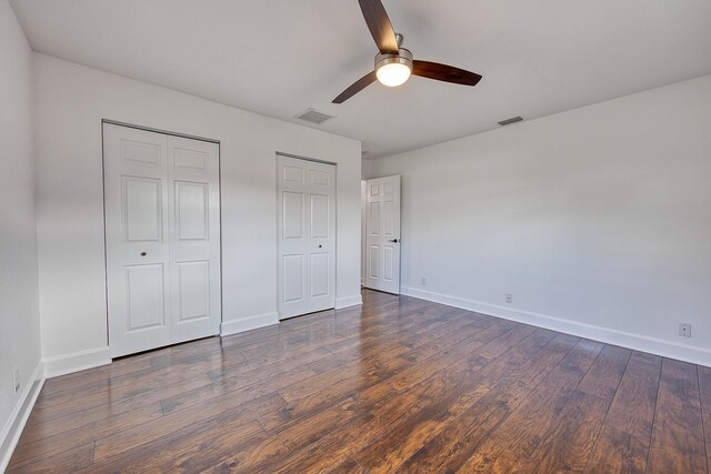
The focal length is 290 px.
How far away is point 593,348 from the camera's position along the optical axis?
2.97 m

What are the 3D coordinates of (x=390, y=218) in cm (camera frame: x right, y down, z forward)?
(62, -33, 518)

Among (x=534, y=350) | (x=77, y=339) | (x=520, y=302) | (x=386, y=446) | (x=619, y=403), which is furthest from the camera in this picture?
(x=520, y=302)

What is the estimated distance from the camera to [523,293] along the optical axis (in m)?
3.73

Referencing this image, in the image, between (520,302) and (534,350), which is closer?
(534,350)

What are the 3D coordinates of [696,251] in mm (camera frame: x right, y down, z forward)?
(3084, 131, 2654)

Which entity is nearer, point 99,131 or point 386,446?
point 386,446

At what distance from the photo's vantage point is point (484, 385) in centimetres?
225

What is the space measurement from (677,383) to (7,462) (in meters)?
4.39

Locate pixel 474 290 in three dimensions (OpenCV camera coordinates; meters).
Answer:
(1.71, 0.77, 4.21)

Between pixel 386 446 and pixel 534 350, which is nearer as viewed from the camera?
pixel 386 446

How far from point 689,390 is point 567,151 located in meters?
2.41

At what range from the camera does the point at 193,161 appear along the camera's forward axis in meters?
3.03

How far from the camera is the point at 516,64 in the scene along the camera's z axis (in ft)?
7.86

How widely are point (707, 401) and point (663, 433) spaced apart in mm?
709

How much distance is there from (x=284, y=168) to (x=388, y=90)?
5.32ft

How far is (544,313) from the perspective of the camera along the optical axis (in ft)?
11.6

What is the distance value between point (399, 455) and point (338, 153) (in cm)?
358

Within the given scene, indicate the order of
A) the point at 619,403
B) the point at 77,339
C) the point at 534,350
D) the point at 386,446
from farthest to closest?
the point at 534,350 > the point at 77,339 > the point at 619,403 > the point at 386,446

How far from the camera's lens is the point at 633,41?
2076 mm

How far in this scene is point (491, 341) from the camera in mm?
3117

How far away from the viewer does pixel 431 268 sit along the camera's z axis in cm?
473

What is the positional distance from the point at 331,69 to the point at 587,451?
10.2 feet
